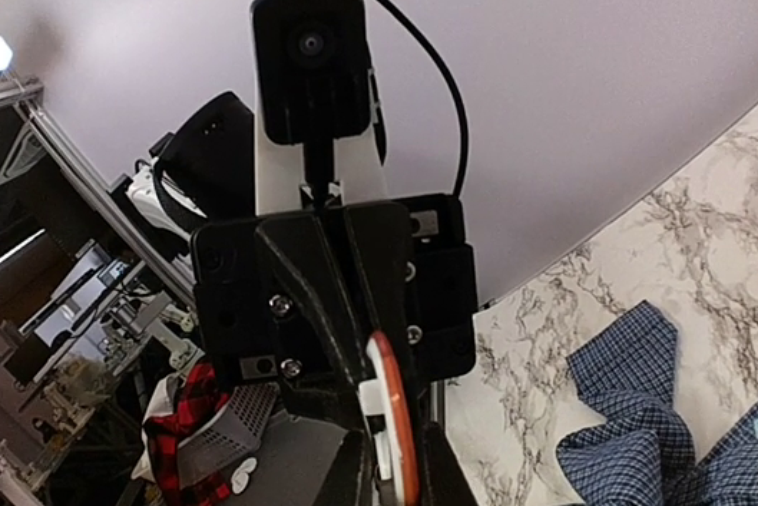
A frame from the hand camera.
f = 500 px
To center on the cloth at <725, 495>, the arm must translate right.
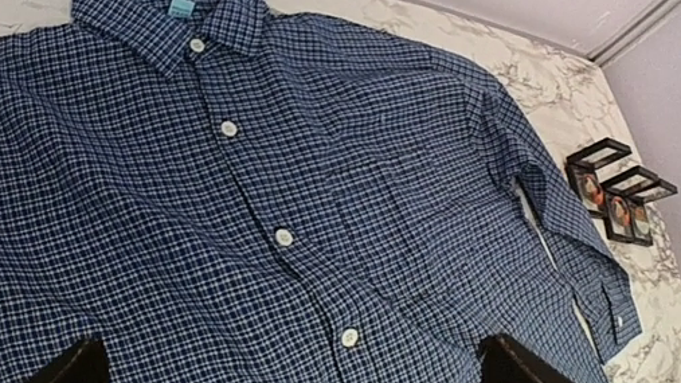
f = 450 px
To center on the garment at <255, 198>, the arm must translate left.
